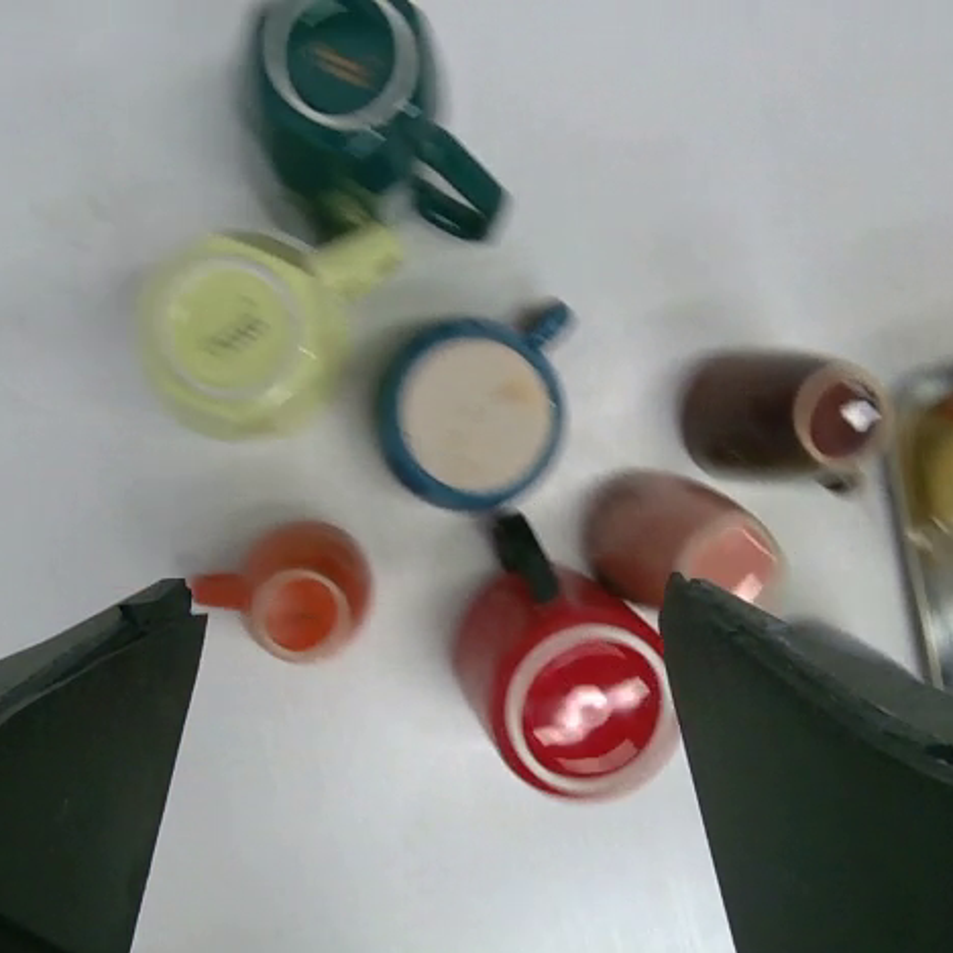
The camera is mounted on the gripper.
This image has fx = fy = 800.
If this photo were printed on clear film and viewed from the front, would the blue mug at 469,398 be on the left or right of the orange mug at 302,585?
right

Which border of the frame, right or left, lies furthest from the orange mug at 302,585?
right

